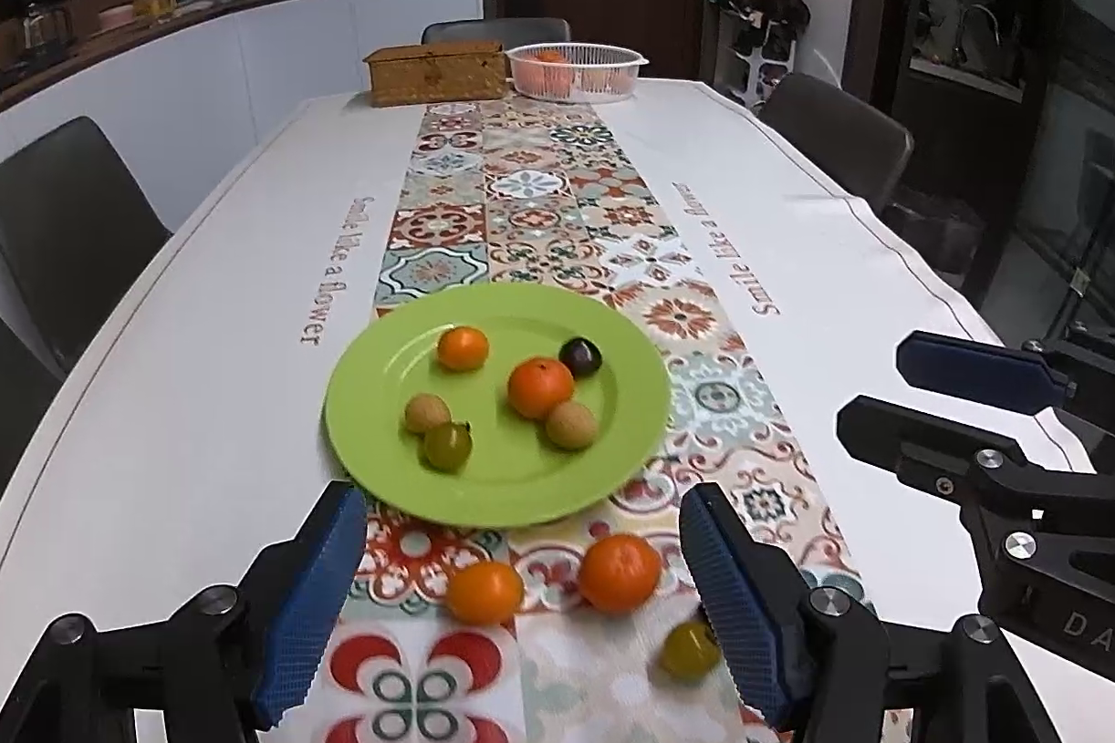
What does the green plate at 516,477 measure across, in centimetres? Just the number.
21.6

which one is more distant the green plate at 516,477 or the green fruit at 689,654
green plate

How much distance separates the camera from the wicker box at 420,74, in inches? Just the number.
36.7

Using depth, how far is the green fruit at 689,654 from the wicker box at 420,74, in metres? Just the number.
0.994

